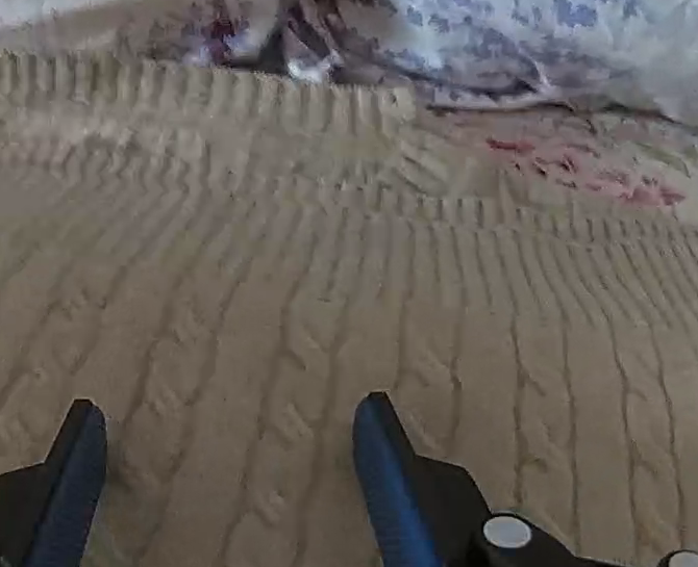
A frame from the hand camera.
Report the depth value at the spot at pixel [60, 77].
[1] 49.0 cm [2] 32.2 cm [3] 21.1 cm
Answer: 3
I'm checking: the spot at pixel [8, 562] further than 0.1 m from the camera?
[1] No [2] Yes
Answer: 1
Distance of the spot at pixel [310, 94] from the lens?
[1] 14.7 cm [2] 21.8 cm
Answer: 2
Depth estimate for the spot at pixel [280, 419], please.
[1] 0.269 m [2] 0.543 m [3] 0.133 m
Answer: 3
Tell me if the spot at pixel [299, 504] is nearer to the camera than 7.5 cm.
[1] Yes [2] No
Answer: 2
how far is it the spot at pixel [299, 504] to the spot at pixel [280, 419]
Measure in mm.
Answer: 20 mm
